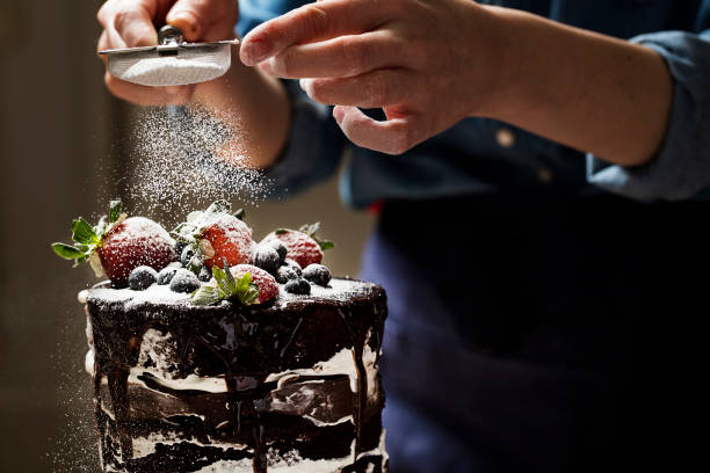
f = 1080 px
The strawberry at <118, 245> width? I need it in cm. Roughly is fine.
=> About 4 cm.
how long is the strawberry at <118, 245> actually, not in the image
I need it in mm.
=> 59 mm end to end.
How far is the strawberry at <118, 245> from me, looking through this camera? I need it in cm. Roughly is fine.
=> It's about 52 cm away.
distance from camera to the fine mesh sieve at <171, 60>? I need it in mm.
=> It's 489 mm away.
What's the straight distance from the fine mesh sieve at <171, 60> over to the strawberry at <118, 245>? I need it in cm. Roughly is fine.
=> 10 cm
